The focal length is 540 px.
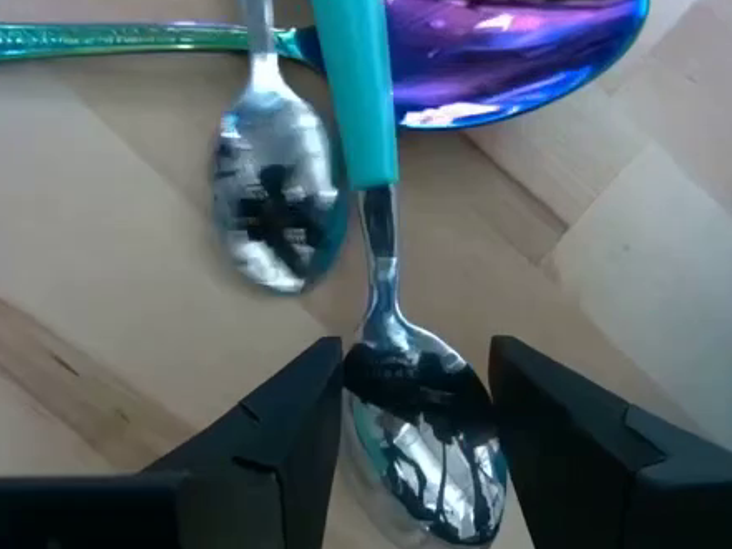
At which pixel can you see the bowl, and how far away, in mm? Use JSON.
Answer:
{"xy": [397, 385], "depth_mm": 108}

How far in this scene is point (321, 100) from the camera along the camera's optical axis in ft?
0.404

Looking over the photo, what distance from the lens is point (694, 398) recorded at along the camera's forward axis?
0.130 m

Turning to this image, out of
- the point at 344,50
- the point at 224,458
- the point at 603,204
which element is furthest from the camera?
the point at 603,204

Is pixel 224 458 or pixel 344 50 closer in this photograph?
pixel 224 458

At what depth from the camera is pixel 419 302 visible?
4.93 inches

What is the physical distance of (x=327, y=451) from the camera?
87 millimetres

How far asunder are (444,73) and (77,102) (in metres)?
0.081

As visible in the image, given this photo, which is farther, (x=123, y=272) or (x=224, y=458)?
(x=123, y=272)

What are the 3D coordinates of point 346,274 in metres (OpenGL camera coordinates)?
(-0.004, 0.000, -0.124)

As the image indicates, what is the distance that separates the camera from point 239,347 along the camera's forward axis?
0.122 m

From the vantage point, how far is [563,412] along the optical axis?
0.246ft

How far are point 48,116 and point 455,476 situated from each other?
116mm

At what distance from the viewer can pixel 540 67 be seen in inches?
4.13

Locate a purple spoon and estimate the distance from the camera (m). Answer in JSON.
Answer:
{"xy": [515, 45], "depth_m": 0.105}

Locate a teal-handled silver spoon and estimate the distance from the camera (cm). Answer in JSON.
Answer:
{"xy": [420, 443], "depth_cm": 10.6}

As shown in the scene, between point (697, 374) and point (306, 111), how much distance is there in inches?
4.43

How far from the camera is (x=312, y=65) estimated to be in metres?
0.121

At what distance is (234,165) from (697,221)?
112mm

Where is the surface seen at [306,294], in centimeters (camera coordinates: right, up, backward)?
(-1.3, -0.5, -12.4)
